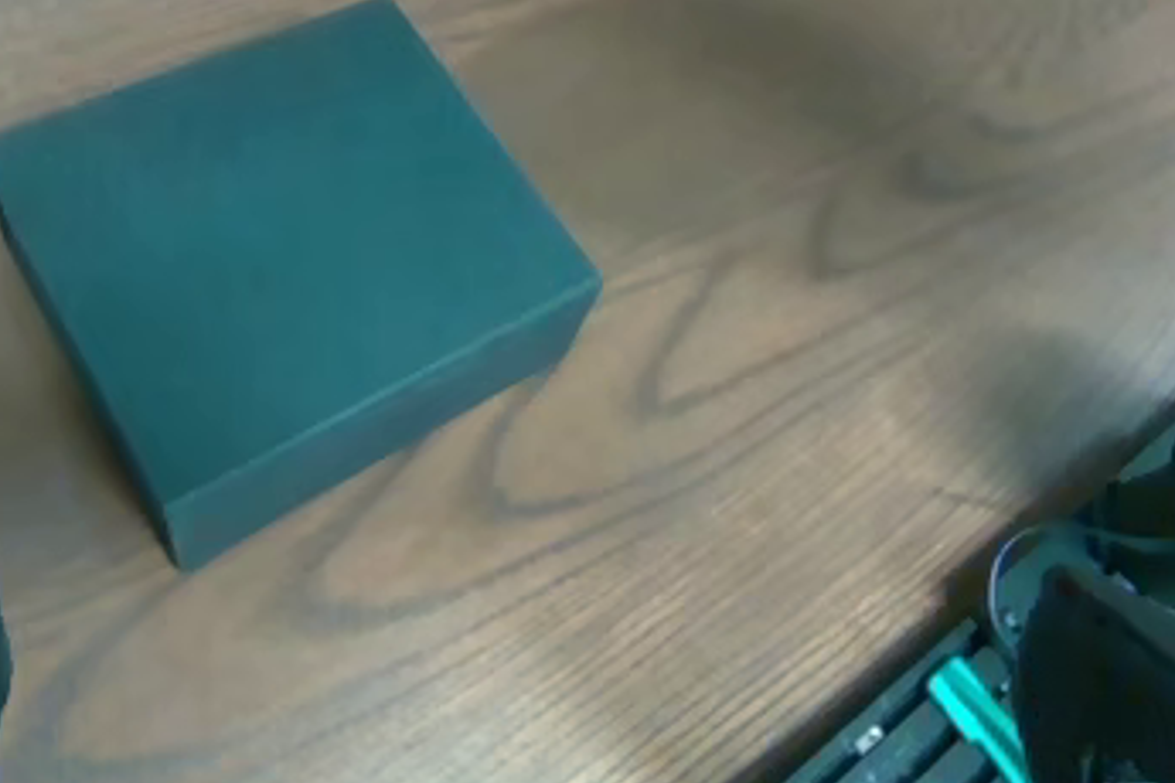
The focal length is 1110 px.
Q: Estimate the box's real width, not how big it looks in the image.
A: Approx. 19.9 centimeters
